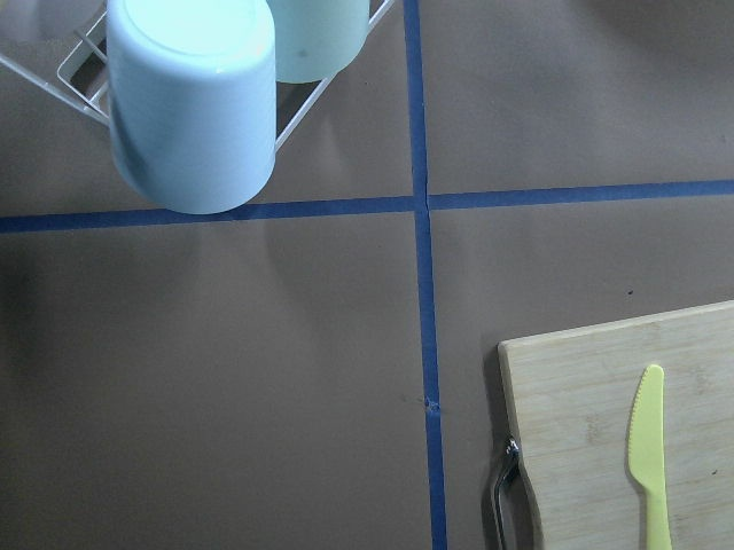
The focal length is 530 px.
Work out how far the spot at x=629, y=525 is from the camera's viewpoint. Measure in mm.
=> 344 mm.
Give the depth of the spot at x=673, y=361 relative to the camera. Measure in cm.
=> 34.3 cm.
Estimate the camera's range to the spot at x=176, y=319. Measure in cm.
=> 34.0 cm.
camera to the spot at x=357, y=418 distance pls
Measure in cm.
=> 34.7 cm.
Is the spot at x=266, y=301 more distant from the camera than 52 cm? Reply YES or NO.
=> NO.
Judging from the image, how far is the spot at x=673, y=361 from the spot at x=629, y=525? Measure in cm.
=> 11.0 cm.
